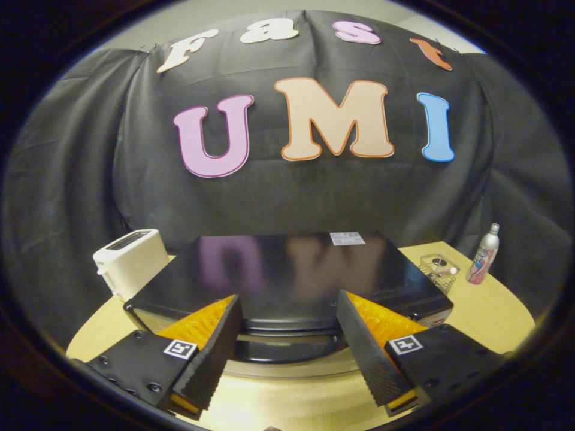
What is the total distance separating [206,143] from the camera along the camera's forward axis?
21.57 inches

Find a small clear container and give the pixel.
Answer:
(438, 270)

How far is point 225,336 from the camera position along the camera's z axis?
0.297ft

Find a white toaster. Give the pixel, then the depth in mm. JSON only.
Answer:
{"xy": [131, 261], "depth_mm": 338}

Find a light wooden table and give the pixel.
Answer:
(495, 311)

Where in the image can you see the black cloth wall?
(84, 179)

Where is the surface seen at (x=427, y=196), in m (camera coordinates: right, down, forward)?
(0.487, -0.084, 0.558)

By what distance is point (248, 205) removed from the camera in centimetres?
60.9

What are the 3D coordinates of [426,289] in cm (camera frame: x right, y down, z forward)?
(13.5, 8.1, 14.2)

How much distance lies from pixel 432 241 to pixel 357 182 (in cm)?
42.6

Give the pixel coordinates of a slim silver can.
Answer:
(483, 255)

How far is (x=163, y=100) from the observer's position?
49.6 centimetres

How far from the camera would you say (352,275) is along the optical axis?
0.186 metres

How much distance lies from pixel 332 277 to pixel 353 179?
1.477 feet

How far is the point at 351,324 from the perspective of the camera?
99mm

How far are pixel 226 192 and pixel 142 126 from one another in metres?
0.498

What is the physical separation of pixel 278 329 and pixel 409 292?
12.5cm

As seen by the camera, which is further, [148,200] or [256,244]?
[148,200]

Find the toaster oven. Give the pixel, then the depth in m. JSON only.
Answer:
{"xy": [288, 270], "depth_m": 0.208}

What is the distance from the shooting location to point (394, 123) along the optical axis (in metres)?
0.484

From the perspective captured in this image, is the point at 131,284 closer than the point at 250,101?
Yes

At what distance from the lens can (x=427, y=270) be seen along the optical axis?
383mm

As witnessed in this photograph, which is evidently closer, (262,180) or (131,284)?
(131,284)
